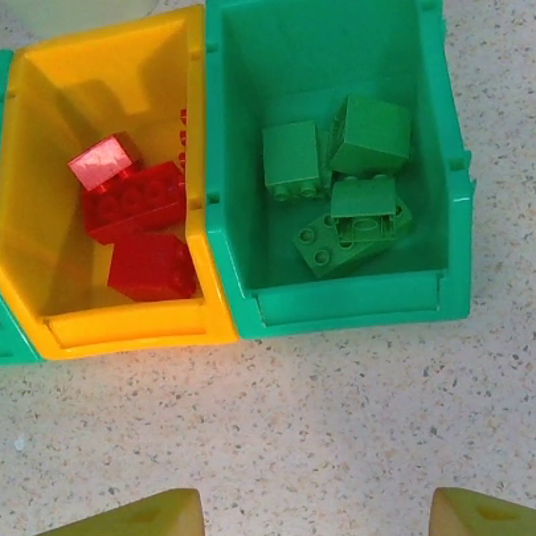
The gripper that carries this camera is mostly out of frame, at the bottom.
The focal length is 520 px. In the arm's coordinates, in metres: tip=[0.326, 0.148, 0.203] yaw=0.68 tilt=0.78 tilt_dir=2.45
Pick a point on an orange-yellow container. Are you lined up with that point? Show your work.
Orange-yellow container: at (86, 86)
Spot straight below the gripper: (386, 495)
Gap right in the image ≈ -0.168 m
Gap up in the image ≈ 0.244 m
Image right, in the arm's axes = (cos(yaw), sin(yaw)) = (cos(0.68), sin(0.68)) = (0.778, 0.629)
Image up, in the arm's axes = (-sin(yaw), cos(yaw)) = (-0.629, 0.778)
Move = gap right × image right + gap up × image up = -0.168 × (0.778, 0.629) + 0.244 × (-0.629, 0.778) = (-0.284, 0.084) m
Target = tip + move = (0.326, 0.148) + (-0.284, 0.084) = (0.042, 0.232) m
Distance to move = √((-0.284)² + 0.084²) = 0.296 m
Lined up (within 0.02 m)? 0.296 ≥ 0.02, so no
